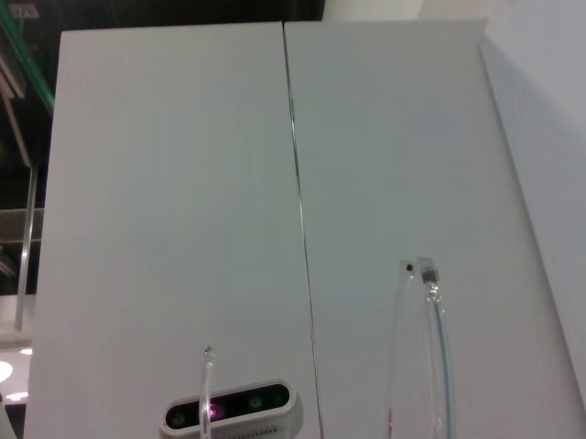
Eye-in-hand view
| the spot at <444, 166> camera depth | 91 centimetres |
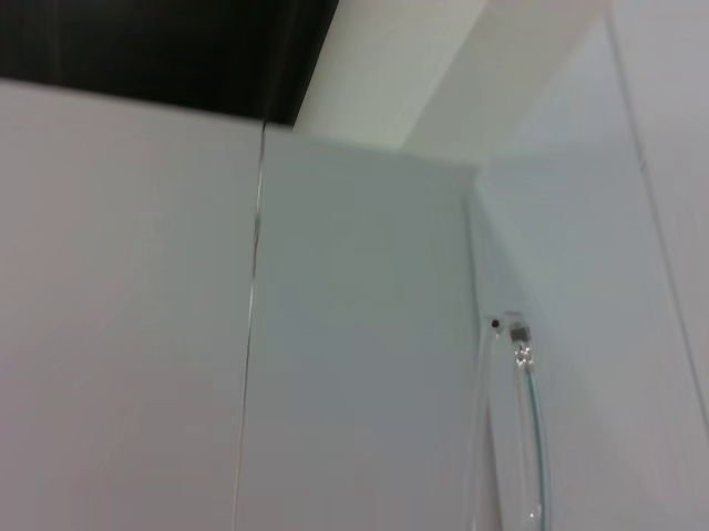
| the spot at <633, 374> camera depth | 71 centimetres |
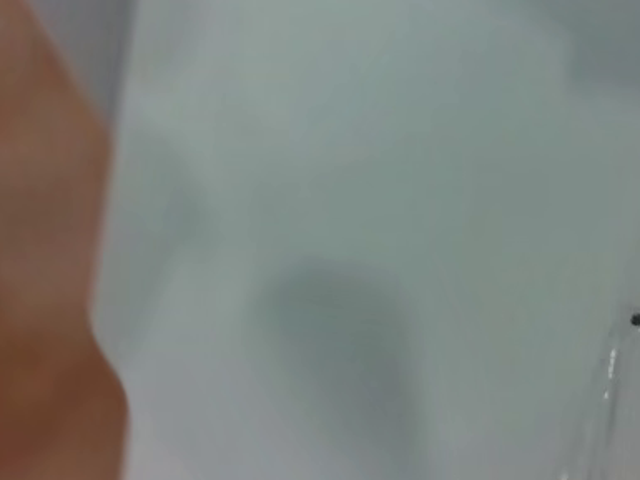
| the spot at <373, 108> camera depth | 47 centimetres |
